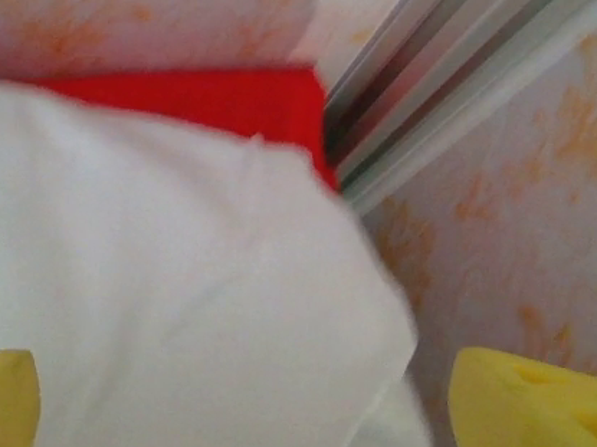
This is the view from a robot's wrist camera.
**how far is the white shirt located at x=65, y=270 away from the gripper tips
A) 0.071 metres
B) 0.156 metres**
A

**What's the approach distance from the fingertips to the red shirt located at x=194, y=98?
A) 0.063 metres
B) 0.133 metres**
B

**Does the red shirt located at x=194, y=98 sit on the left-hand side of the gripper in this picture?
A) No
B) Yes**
B

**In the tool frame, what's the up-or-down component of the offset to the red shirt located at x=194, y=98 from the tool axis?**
0.002 metres up.

